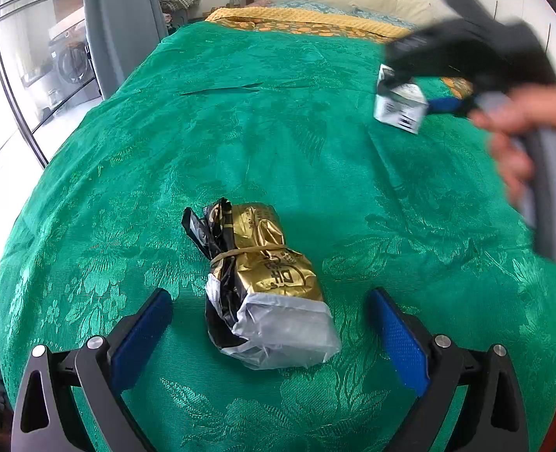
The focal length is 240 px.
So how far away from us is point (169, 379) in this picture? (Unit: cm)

8.4 centimetres

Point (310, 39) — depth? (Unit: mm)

455 millimetres

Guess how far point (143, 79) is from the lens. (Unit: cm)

30.4 centimetres

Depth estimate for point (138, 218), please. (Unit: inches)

5.4 inches

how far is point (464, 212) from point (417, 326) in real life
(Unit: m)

0.133 metres

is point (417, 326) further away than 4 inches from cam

No

